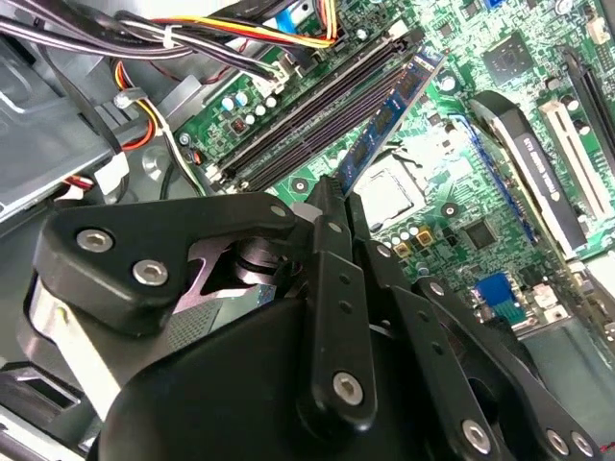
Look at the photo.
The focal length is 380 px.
**Question:** Please compare the spot at pixel (100, 60) and the spot at pixel (533, 344) and say which is nearer to the camera.
**Answer:** the spot at pixel (100, 60)

**Question:** How far does the spot at pixel (100, 60) sit from the spot at pixel (222, 73)? (Unit: centimetres)
**Answer:** 7.1 cm

**Question:** Along the viewing direction, how far away is the spot at pixel (222, 73)? (Unit: centimetres)
**Answer:** 24.3 cm

**Question:** Distance of the spot at pixel (549, 151) from the lens? (Unit: centimetres)
**Answer:** 23.4 cm

**Question:** what depth is the spot at pixel (165, 239) at
(Unit: centimetres)
**Answer:** 8.4 cm

**Question:** Let me know the depth of the spot at pixel (543, 341). (Unit: centimetres)
**Answer:** 24.9 cm

**Question:** Estimate how far the spot at pixel (533, 344) lies from the spot at pixel (165, 239) in the physical scene. (Unit: centimetres)
**Answer:** 25.9 cm

**Question:** What depth would a depth sensor at the camera report for the spot at pixel (370, 227)? (Unit: centimetres)
**Answer:** 27.2 cm

